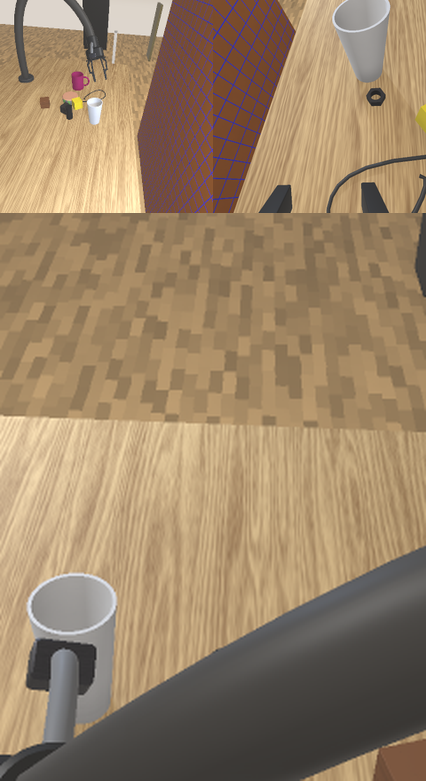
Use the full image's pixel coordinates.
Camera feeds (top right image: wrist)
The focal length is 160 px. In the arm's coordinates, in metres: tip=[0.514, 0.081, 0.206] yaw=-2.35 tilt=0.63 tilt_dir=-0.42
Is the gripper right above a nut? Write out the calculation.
Nut: at (375, 92)
Where the gripper would land if lowered straight down: (353, 190)
Gap right in the picture: about 0.048 m
Gap up in the picture: about 0.141 m
Picture right, in the arm's axes = (cos(yaw), sin(yaw)) = (cos(-2.35), sin(-2.35)) = (-0.703, -0.711)
Picture up, in the arm's axes = (-sin(yaw), cos(yaw)) = (0.711, -0.703)
Move = gap right * picture right + gap up * picture up = 0.048 * (-0.703, -0.711) + 0.141 * (0.711, -0.703) = (0.067, -0.133) m
Target = tip + move = (0.514, 0.081) + (0.067, -0.133) = (0.581, -0.052) m
Length of the move = sqrt(0.067^2 + (-0.133)^2) = 0.149 m
Lined up (within 0.02 m)? 0.149 >= 0.02, so no
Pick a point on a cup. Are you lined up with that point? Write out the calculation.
Cup: at (365, 40)
Where the gripper would land if lowered straight down: (353, 190)
Gap right in the picture: about 0.043 m
Gap up in the picture: about 0.158 m
Picture right, in the arm's axes = (cos(yaw), sin(yaw)) = (cos(-2.35), sin(-2.35)) = (-0.703, -0.711)
Picture up, in the arm's axes = (-sin(yaw), cos(yaw)) = (0.711, -0.703)
Move = gap right * picture right + gap up * picture up = 0.043 * (-0.703, -0.711) + 0.158 * (0.711, -0.703) = (0.082, -0.142) m
Target = tip + move = (0.514, 0.081) + (0.082, -0.142) = (0.596, -0.061) m
Length of the move = sqrt(0.082^2 + (-0.142)^2) = 0.164 m
Lined up (within 0.02 m)? 0.164 >= 0.02, so no
